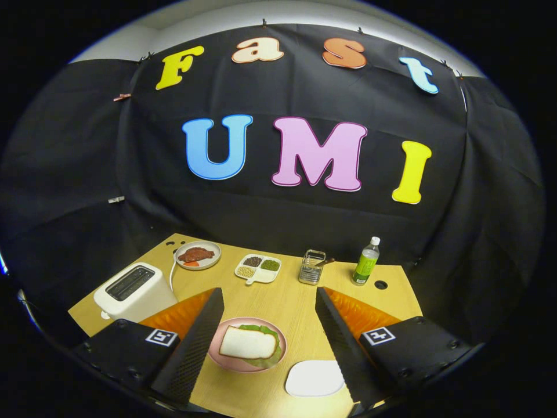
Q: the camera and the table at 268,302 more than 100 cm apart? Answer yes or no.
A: no
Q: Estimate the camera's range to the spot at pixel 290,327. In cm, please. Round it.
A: 43 cm
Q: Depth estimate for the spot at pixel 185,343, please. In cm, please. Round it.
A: 6 cm
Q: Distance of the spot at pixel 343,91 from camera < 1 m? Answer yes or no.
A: yes
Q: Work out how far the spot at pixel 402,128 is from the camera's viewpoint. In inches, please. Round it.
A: 23 in
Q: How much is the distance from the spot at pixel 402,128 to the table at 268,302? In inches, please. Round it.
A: 35 in
